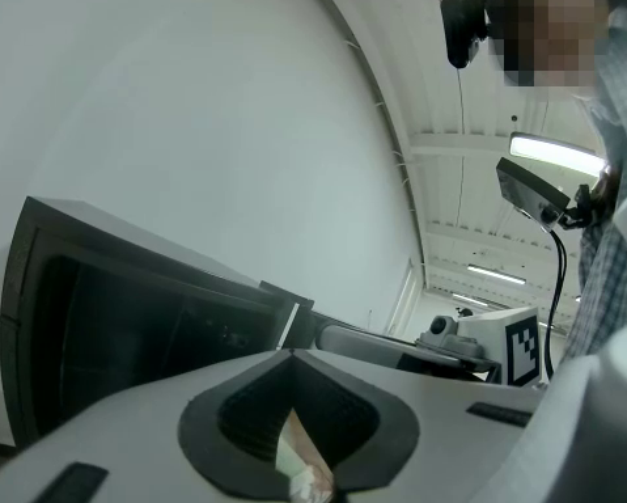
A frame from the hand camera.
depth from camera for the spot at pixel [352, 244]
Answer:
Approximately 146.7 centimeters.
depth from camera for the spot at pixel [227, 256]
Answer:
Approximately 70.9 centimeters.
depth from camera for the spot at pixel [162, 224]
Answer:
Approximately 50.5 centimeters.
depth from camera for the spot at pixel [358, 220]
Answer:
Approximately 146.3 centimeters.
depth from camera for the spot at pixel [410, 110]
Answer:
Approximately 153.5 centimeters.
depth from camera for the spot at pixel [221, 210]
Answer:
Approximately 65.6 centimeters.
